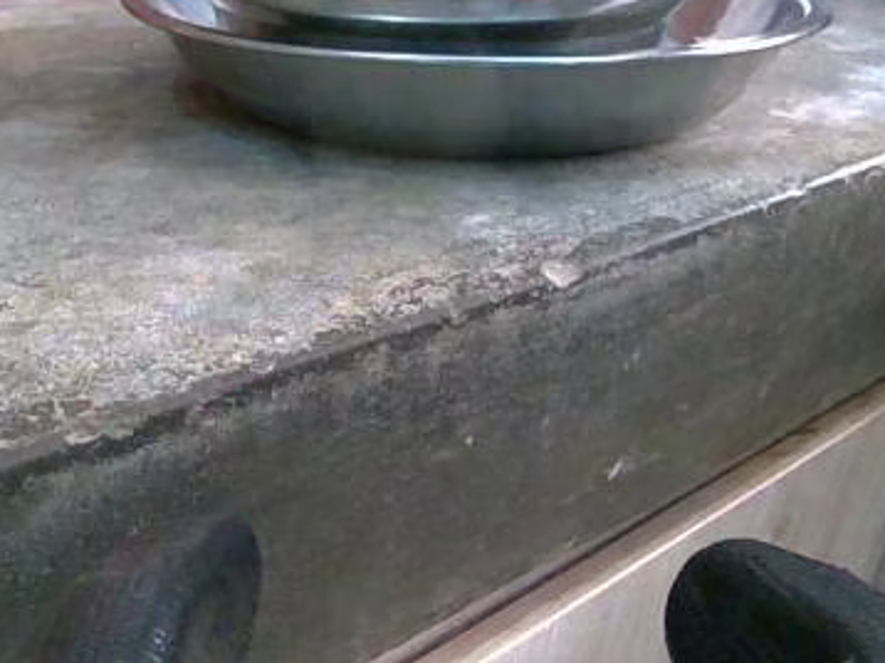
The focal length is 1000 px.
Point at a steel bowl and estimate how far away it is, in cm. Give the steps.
Pixel: (386, 100)
Edges: (183, 58), (756, 66)
Span in pixels = √((756 - 183)² + (66 - 58)²) = 573 px
True span ≈ 14.1 cm
Depth = focal length × true span / span in pixels = 1000 × 14.1 / 573 = 24.6 cm
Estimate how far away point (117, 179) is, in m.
0.228
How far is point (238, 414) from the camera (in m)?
0.154
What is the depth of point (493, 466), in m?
0.204
